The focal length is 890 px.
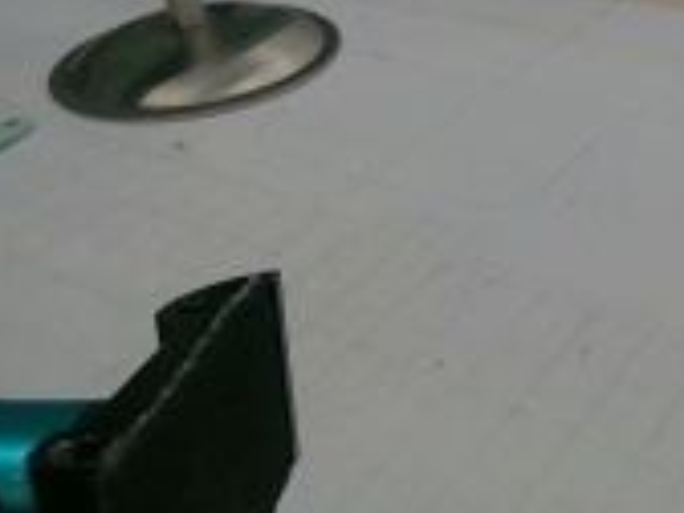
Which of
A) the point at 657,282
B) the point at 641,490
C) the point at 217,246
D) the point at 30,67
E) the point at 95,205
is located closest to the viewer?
the point at 641,490

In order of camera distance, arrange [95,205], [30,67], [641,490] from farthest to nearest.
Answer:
[30,67]
[95,205]
[641,490]

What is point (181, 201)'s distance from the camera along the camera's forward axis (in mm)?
370

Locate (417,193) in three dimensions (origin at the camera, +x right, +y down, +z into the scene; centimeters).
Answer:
(3.0, -2.5, 34.9)

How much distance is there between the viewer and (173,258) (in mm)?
337

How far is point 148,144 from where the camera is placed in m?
0.418

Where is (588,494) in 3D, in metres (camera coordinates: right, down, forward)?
(0.062, 0.061, 0.216)

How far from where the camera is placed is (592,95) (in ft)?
1.301

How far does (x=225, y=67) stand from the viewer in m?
0.463

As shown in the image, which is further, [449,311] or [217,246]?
[217,246]

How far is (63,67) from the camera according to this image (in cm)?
49.6

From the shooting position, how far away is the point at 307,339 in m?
0.287

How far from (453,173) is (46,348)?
160 mm

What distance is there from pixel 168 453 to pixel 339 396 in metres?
0.185

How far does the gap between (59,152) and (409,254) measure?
185 millimetres

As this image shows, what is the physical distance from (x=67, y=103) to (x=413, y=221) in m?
0.209

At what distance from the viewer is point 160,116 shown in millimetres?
438

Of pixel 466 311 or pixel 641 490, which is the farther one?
pixel 466 311

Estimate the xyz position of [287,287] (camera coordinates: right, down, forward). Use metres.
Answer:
(-0.017, 0.011, 0.311)

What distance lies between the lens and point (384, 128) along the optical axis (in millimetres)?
399

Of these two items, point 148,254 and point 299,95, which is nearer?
point 148,254

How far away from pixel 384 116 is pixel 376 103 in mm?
14

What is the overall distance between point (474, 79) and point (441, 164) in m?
0.085
